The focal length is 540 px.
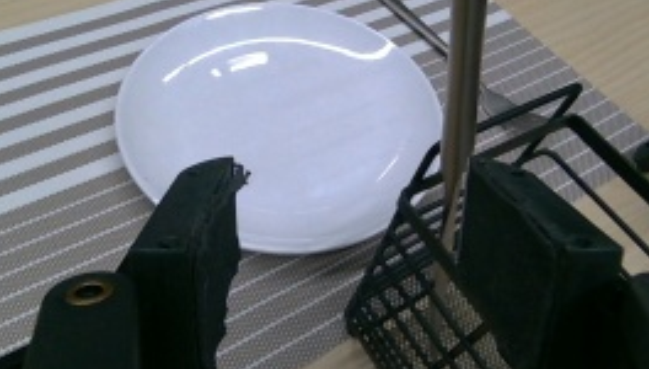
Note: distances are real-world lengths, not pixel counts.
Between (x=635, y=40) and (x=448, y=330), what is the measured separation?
31.3 cm

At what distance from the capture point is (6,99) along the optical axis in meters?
0.33

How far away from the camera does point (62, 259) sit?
10.84 inches

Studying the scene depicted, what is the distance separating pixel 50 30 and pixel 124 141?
13.5cm

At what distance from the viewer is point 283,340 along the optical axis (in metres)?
0.27

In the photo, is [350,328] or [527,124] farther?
[527,124]

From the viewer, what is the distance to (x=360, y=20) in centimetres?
41.2

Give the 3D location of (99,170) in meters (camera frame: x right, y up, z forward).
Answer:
(-0.132, 0.008, 0.309)

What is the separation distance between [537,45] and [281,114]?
21.7 centimetres

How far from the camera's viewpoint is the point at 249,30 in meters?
0.38

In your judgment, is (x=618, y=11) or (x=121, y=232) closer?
(x=121, y=232)

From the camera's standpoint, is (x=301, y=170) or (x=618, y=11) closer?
(x=301, y=170)

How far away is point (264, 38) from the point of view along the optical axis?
37.7 centimetres

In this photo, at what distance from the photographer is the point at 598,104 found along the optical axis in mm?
388

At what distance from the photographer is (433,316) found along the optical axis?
0.28 meters

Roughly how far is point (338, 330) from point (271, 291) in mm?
40

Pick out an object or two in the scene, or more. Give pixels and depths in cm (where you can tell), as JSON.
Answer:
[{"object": "tall steel knife", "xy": [465, 52]}, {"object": "round white plate", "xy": [279, 119], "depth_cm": 34.1}]

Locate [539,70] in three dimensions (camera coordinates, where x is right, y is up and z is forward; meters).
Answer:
(0.161, 0.086, 0.403)
